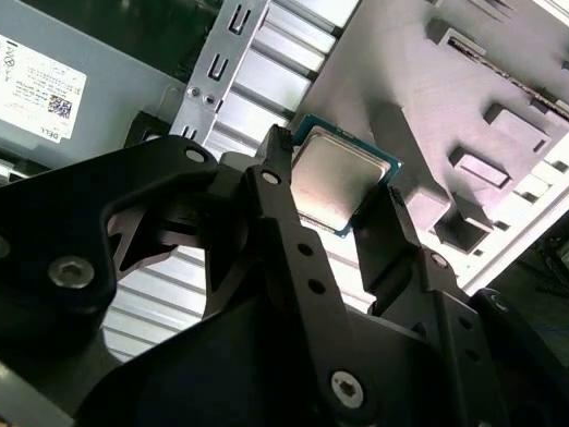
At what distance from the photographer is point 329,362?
6.6 cm

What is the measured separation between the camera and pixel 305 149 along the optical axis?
13.9cm

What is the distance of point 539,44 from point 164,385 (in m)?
0.378

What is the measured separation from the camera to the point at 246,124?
0.384 metres

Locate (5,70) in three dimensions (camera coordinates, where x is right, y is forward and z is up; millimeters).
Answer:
(-130, 203, 67)

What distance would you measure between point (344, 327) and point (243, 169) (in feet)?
0.200

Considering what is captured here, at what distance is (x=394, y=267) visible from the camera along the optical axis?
12.5 cm

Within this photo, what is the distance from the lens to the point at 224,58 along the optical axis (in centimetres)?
18.1

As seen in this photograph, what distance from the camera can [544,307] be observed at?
168.6 cm

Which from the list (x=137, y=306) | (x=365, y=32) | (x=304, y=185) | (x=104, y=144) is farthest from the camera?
(x=137, y=306)

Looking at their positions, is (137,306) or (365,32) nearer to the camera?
(365,32)

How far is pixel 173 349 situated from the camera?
2.61 inches

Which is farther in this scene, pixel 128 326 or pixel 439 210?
pixel 128 326

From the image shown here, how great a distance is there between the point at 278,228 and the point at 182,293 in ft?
1.446

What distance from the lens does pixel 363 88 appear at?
35.5 cm

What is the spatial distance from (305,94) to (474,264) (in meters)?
0.270

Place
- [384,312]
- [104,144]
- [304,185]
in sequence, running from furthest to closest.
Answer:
[104,144], [304,185], [384,312]

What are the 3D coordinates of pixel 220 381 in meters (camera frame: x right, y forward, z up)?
(-0.009, 0.064, -0.025)

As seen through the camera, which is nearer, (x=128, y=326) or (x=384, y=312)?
(x=384, y=312)

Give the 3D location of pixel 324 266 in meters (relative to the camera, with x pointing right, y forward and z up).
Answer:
(0.008, 0.087, -0.011)

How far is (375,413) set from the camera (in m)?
0.063

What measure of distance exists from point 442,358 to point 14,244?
7.7 cm

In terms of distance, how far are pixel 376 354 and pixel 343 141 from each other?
78 mm
